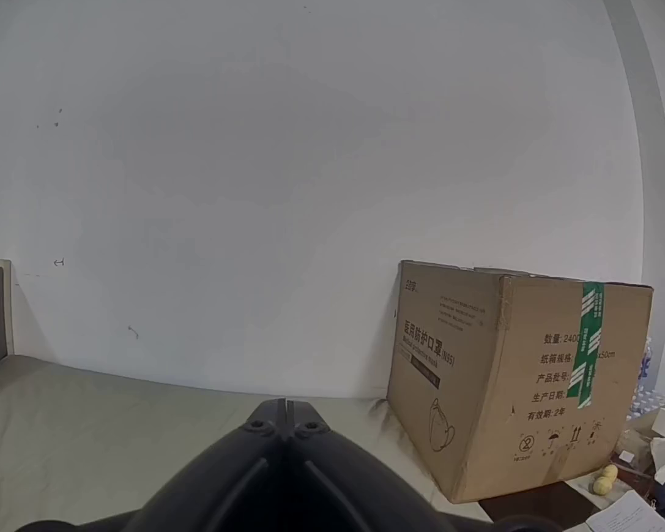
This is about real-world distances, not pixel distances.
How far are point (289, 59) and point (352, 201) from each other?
1.864ft

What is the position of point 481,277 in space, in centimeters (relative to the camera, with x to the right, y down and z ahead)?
(30.8, 2.3, 68.1)

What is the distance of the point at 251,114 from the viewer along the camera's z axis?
3.620ft

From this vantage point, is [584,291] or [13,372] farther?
[13,372]

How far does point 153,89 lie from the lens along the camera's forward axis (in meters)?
1.04

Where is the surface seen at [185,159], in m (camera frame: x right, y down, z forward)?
(-0.495, -0.366, 1.079)

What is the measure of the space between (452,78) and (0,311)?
1992mm

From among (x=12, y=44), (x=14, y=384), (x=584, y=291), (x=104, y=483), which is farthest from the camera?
(x=12, y=44)

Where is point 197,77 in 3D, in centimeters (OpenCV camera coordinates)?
(-46.7, -68.1, 106.5)

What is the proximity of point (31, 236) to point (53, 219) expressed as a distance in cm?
13.1

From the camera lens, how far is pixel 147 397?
94.3 centimetres

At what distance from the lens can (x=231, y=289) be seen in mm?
1127

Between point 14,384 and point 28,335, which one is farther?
point 28,335

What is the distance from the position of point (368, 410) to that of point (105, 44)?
1.69 m

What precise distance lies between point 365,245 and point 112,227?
895 mm

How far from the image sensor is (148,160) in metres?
1.06

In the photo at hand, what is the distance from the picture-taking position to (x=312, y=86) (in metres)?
1.13

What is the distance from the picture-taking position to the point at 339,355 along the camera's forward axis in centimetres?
119.5

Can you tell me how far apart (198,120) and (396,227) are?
785mm

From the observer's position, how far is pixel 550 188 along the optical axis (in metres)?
1.28

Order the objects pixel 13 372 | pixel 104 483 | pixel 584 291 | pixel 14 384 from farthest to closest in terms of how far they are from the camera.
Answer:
pixel 13 372, pixel 14 384, pixel 584 291, pixel 104 483

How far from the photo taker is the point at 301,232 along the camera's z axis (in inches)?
45.38

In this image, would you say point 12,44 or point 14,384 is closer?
point 14,384
